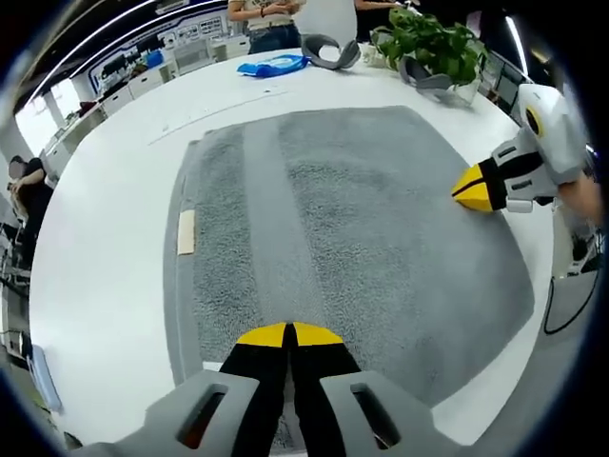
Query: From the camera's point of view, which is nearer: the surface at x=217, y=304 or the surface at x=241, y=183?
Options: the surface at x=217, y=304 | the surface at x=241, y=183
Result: the surface at x=217, y=304
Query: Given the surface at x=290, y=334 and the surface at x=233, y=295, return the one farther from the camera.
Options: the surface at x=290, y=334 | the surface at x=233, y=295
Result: the surface at x=233, y=295
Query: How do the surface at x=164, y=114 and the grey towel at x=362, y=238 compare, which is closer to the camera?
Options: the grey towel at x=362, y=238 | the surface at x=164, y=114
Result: the grey towel at x=362, y=238
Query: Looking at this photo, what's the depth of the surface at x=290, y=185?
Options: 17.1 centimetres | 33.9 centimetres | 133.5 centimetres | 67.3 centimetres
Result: 17.1 centimetres
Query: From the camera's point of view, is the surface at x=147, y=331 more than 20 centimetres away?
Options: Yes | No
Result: No
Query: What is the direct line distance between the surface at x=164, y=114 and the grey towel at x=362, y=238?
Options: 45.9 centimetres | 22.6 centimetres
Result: 45.9 centimetres
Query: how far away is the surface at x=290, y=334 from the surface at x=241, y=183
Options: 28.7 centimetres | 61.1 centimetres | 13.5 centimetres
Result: 13.5 centimetres
